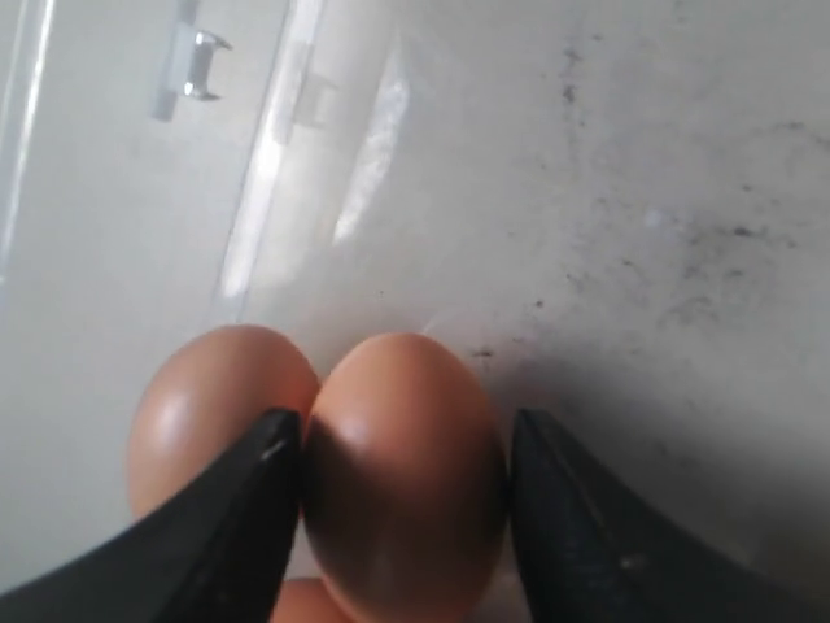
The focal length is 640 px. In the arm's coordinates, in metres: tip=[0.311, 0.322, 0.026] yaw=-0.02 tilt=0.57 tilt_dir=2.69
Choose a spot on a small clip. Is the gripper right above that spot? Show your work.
Small clip: pixel (188, 66)
Spot straight below the gripper: (410, 453)
Gap right in the image ~ -0.094 m
Gap up in the image ~ 0.083 m
Image right, in the arm's axes = (cos(yaw), sin(yaw)) = (cos(-0.02), sin(-0.02)) = (1.000, -0.020)
Image up, in the arm's axes = (-sin(yaw), cos(yaw)) = (0.020, 1.000)
Move = gap right * image right + gap up * image up = -0.094 * (1.000, -0.020) + 0.083 * (0.020, 1.000) = (-0.092, 0.085) m
New position = tip + move = (0.311, 0.322) + (-0.092, 0.085) = (0.219, 0.407) m
Distance to move = sqrt((-0.092)**2 + 0.085**2) = 0.125 m
Lined up (within 0.02 m)? 0.125 >= 0.02, so no
